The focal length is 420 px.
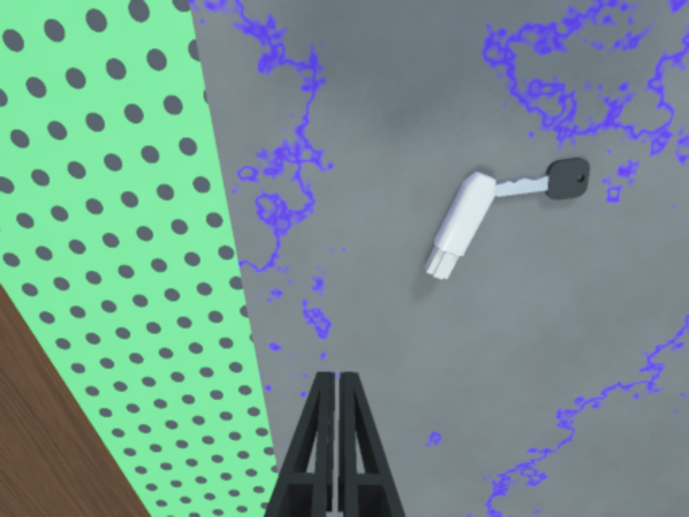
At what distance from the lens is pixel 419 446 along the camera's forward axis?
286 mm

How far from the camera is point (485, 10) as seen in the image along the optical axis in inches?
6.79

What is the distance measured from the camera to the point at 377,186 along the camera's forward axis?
205 mm

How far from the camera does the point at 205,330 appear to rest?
0.795ft

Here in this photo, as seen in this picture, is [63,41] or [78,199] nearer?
[63,41]

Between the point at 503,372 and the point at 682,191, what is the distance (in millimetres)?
134

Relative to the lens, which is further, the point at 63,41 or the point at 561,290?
the point at 561,290

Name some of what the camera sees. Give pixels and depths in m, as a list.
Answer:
- plug (460,224): 0.201 m
- key (553,181): 0.201 m

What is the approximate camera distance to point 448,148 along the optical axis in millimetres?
197

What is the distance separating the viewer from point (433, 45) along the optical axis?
0.18 metres

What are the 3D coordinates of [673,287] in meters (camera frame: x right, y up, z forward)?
(0.183, -0.016, 0.232)

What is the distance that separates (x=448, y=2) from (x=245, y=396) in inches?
9.39

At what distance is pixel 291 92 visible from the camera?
186mm

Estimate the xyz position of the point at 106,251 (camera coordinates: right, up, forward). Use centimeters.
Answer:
(-12.5, 0.4, 22.0)

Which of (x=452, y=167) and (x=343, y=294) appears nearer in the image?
(x=452, y=167)

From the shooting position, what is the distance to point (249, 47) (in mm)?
178

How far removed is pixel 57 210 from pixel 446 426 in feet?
0.85

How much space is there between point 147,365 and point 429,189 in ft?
0.64
